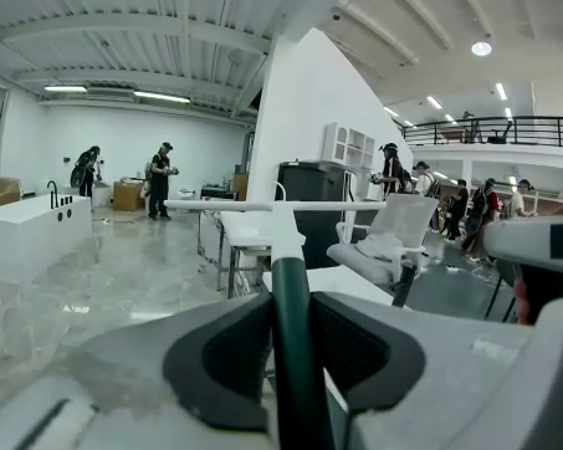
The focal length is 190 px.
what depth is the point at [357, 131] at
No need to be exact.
That's 2.78 metres.

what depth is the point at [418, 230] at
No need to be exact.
That's 1.03 metres.

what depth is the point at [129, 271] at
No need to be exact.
That's 1.67 metres.

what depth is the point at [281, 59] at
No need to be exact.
That's 1.41 metres.

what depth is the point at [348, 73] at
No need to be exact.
That's 2.58 metres.

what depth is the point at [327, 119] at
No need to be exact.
That's 2.68 metres.

